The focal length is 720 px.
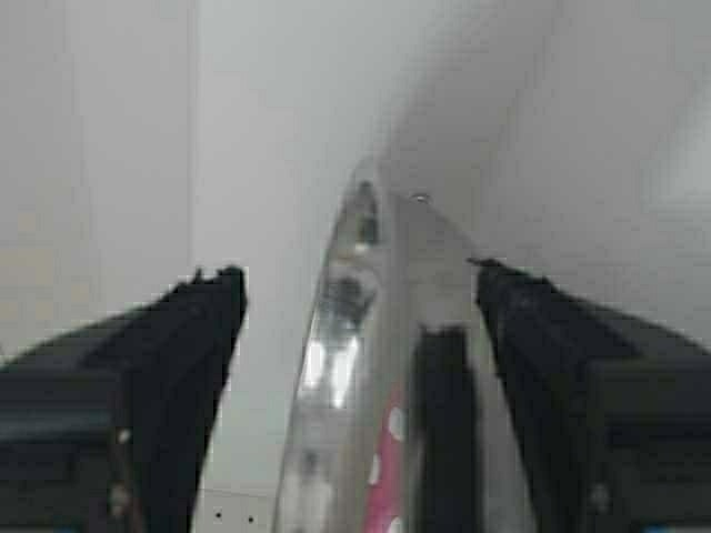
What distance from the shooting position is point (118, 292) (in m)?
0.482
